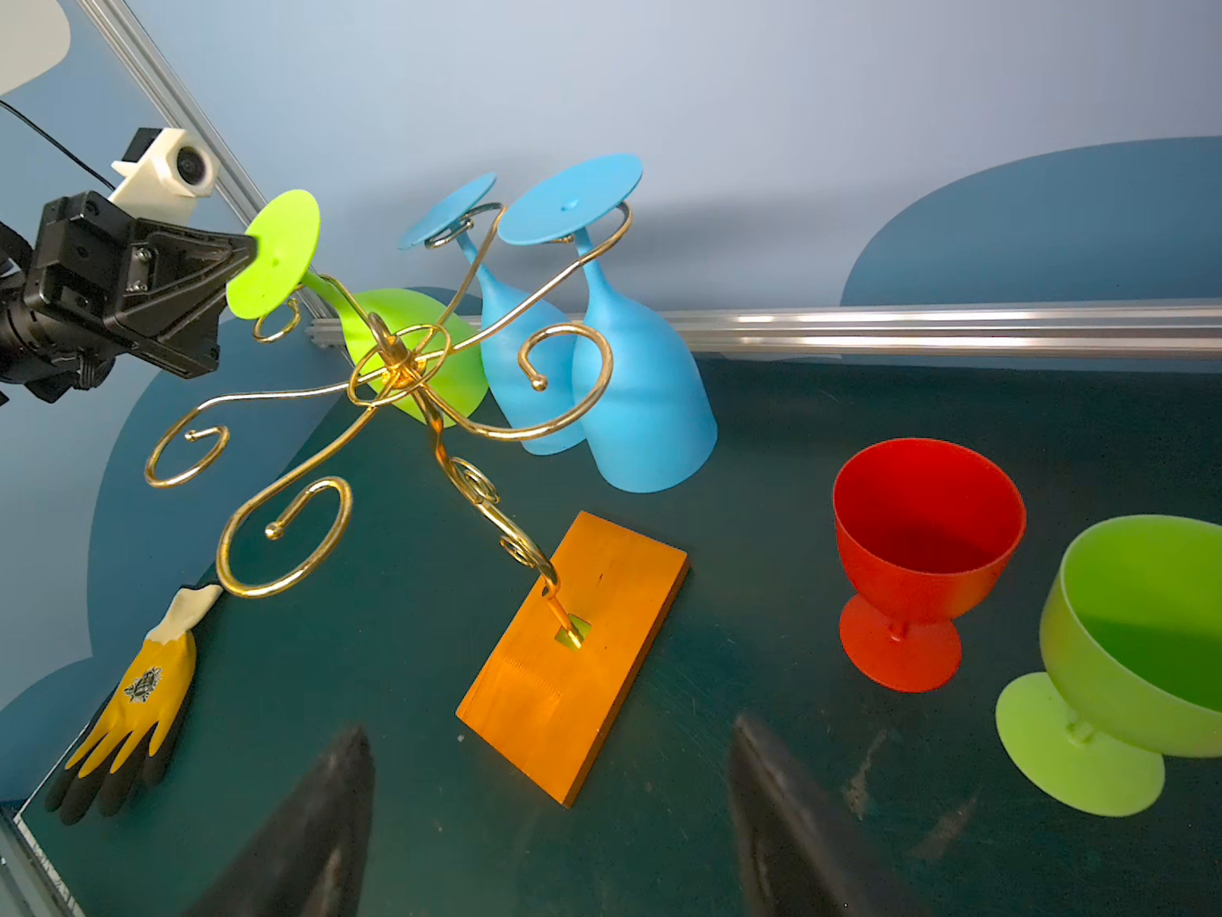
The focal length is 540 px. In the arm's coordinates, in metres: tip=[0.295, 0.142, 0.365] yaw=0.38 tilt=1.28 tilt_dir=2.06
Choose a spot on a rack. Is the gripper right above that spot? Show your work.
Rack: pixel (548, 730)
Where the gripper would land: below the picture
Error right in the picture ≈ -0.117 m
Error up in the picture ≈ 0.133 m
Picture right, in the arm's axes = (cos(yaw), sin(yaw)) = (cos(0.38), sin(0.38)) = (0.929, 0.371)
Picture up, in the arm's axes = (-sin(yaw), cos(yaw)) = (-0.371, 0.929)
Move = error right · picture right + error up · picture up = -0.117 · (0.929, 0.371) + 0.133 · (-0.371, 0.929) = (-0.158, 0.080) m
Target = tip + move = (0.295, 0.142) + (-0.158, 0.080) = (0.137, 0.222) m
Length of the move = √((-0.158)² + 0.080²) = 0.177 m
Lined up (within 0.02 m)? 0.177 ≥ 0.02, so no
